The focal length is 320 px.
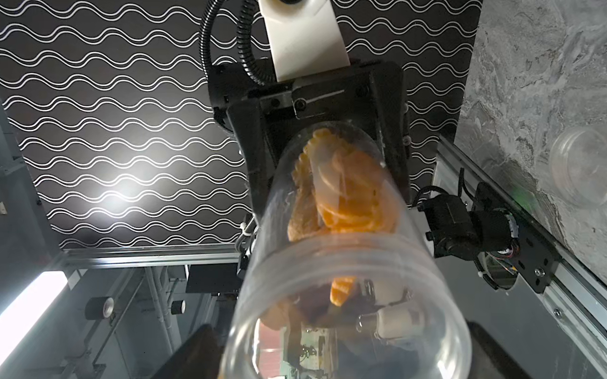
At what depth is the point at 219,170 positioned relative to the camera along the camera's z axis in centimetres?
76.0

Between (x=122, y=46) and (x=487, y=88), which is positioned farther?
(x=122, y=46)

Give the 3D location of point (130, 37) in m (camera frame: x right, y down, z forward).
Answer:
(-0.325, -0.273, 0.626)

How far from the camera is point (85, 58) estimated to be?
2.108 feet

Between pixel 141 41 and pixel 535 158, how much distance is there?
72.0 cm

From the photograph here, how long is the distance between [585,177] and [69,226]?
3.191 feet

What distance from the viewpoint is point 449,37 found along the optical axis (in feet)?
2.09

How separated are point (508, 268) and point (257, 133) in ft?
1.68

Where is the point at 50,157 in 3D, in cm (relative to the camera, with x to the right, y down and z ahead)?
(-52.9, -6.8, 73.7)

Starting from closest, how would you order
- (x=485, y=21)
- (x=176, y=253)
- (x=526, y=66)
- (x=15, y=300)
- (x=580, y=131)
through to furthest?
(x=580, y=131), (x=526, y=66), (x=485, y=21), (x=15, y=300), (x=176, y=253)

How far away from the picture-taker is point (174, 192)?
78.4 cm

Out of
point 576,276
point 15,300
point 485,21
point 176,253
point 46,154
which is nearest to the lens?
point 576,276

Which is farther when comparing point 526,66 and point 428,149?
point 428,149

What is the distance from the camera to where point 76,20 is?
61.3 centimetres

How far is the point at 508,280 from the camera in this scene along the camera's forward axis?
503mm

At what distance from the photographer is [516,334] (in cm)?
49.5

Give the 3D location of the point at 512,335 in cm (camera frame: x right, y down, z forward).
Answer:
(34.8, 22.6, 50.5)

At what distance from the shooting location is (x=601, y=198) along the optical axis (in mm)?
217

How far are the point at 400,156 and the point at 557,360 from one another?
17.83 inches

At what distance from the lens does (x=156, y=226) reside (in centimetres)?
82.7

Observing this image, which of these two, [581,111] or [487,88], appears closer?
[581,111]

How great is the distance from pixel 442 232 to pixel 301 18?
0.39m

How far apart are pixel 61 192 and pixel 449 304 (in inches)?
35.42
